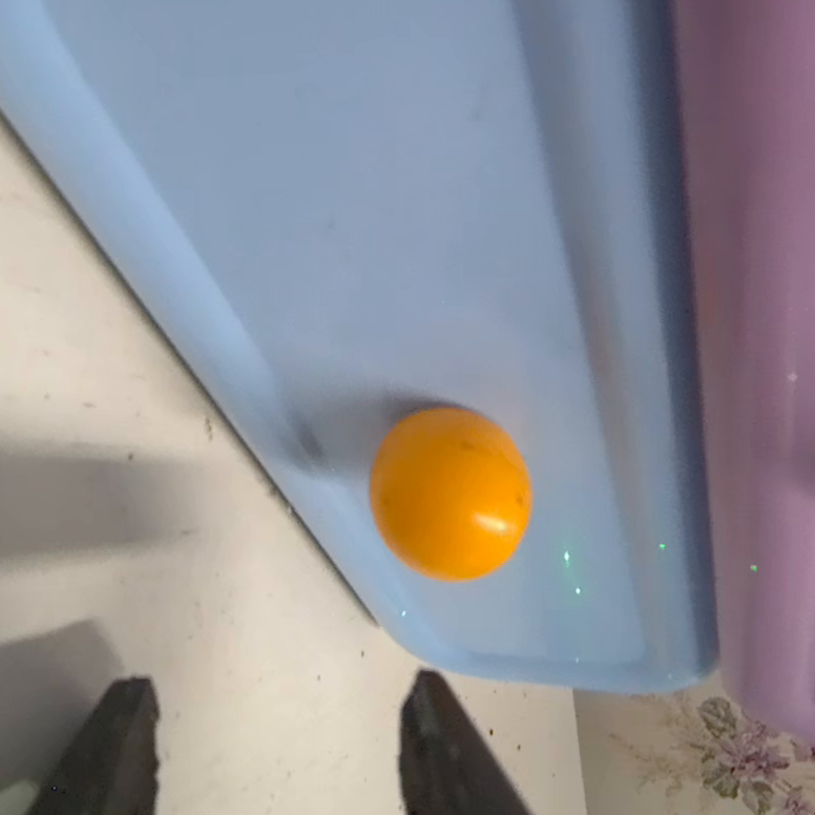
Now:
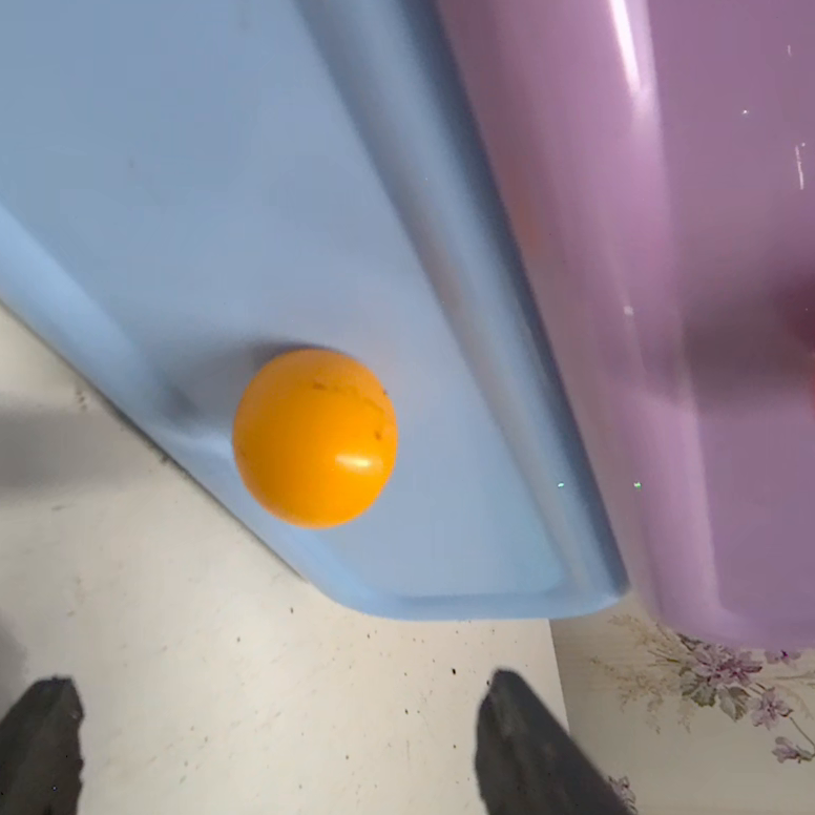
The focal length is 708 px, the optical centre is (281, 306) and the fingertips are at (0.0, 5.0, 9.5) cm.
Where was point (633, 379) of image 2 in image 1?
[782, 471]
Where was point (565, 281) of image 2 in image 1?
[738, 375]
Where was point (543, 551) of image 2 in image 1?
[631, 626]
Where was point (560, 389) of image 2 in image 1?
[700, 472]
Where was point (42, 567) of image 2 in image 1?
[171, 589]
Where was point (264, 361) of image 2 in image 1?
[403, 415]
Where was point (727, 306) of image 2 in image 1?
out of view
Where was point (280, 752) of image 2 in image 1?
[346, 795]
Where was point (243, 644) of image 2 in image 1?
[321, 682]
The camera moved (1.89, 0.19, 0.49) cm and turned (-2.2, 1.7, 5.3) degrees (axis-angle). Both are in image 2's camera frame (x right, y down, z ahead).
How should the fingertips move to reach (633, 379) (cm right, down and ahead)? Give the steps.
Same point in image 1: (782, 471)
Lens distortion: small
With the camera's turn undone = (782, 471) rotated by (2.2, -1.7, -5.3) degrees = (759, 395)
Disparity in x = 759 - 633 = 126 px
Pixels from centre = 759 - 281 = 478 px
Depth = (focal length * move right - pixels from centre * move ahead) / disparity = (708 * 1.89 - 478 * 0.49) / 126 = (1338.12 - 234.22) / 126 = 1103.9 / 126 = 8.8 cm
Right of the camera = (x - centre x) * depth / focal length = (633 - 281) * 8.8 / 708 = 4.4 cm
Down from the camera = (y - centre y) * depth / focal length = (379 - 306) * 8.8 / 708 = 0.9 cm
From the fingertips = (right, down, depth) - fingertips = (4.4, 0.9, 8.8) - (0.0, 5.0, 9.5) = (4.4, -4.1, -0.7) cm
Between the fingers? no
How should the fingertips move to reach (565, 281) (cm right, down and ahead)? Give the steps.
Same point in image 1: (738, 375)
Lens distortion: small
With the camera's turn undone = (738, 375) rotated by (2.2, -1.7, -5.3) degrees = (711, 306)
Disparity in x = 711 - 565 = 146 px
Pixels from centre = 711 - 281 = 430 px
Depth = (focal length * move right - pixels from centre * move ahead) / disparity = (708 * 1.89 - 430 * 0.49) / 146 = (1338.12 - 210.7) / 146 = 1127.42 / 146 = 7.7 cm
Right of the camera = (x - centre x) * depth / focal length = (565 - 281) * 7.7 / 708 = 3.1 cm
Down from the camera = (y - centre y) * depth / focal length = (281 - 306) * 7.7 / 708 = -0.3 cm
From the fingertips = (right, down, depth) - fingertips = (3.1, -0.3, 7.7) - (0.0, 5.0, 9.5) = (3.1, -5.3, -1.8) cm
Between the fingers? no
